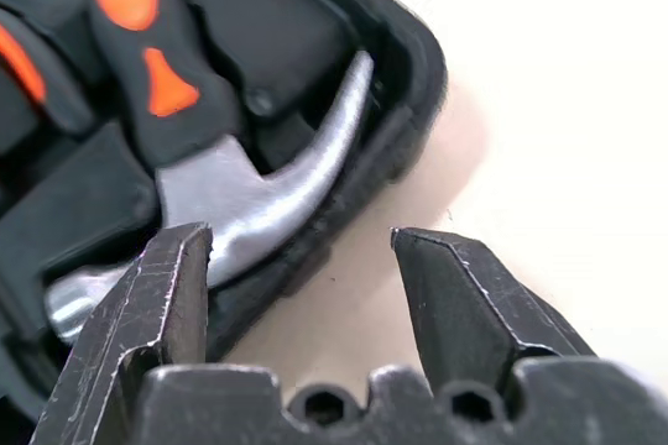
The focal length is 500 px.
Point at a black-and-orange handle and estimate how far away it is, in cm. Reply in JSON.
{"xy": [183, 105], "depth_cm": 14.1}
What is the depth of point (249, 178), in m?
0.132
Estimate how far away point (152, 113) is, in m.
0.142
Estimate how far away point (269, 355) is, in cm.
13.5
